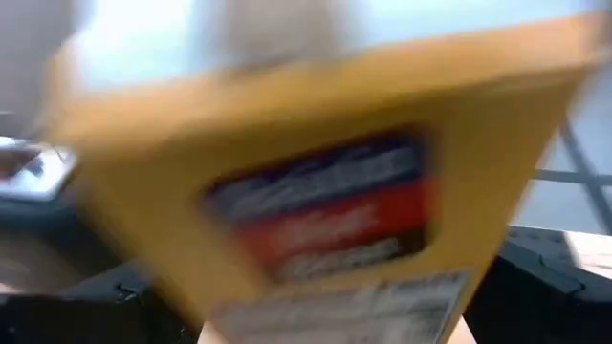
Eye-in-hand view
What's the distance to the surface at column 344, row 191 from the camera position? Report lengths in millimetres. 46 mm
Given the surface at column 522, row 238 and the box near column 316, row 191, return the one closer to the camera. The box near column 316, row 191
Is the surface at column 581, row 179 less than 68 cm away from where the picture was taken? Nope
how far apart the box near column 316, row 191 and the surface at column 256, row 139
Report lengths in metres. 0.012 m
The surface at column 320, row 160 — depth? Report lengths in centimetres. 4.2 cm
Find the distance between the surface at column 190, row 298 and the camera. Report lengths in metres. 0.060 m
